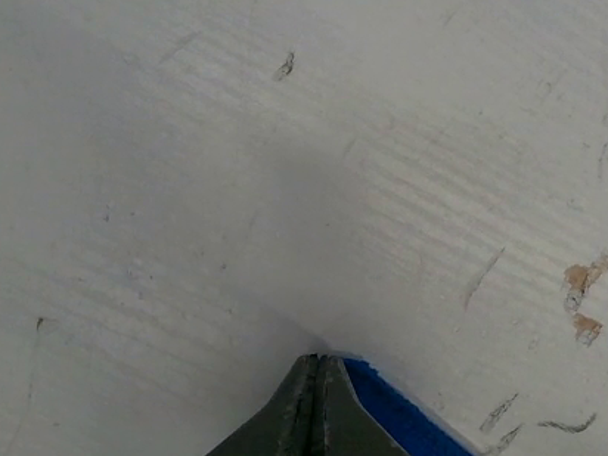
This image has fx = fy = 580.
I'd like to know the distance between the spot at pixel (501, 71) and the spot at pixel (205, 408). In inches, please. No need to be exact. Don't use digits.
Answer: four inches
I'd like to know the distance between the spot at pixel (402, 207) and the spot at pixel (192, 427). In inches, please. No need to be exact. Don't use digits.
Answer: three inches
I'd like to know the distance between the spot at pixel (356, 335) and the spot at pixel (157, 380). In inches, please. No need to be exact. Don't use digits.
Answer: two inches
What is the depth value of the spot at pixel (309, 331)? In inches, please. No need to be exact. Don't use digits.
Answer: six inches
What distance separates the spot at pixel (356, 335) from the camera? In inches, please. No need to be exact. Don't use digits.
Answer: six inches
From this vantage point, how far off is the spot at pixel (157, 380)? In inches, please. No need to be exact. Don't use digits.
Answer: six inches
